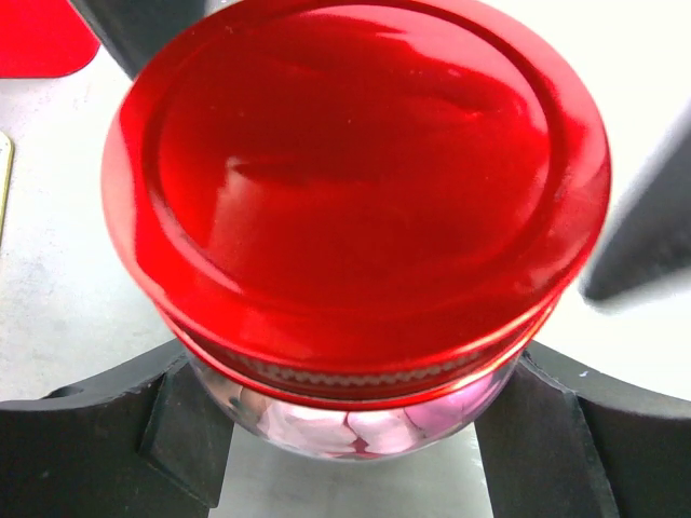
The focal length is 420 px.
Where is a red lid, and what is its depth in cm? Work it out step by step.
Location: (356, 194)
Edge pixels: (105, 203), (607, 203)
Apparent size = 607 - 105 = 502 px
Physical size ≈ 6.2 cm
Depth = focal length * physical size / apparent size = 420 * 6.2 / 502 = 5.2 cm
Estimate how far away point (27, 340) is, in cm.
17.9
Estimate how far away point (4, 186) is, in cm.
21.3
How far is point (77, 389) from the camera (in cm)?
7.6
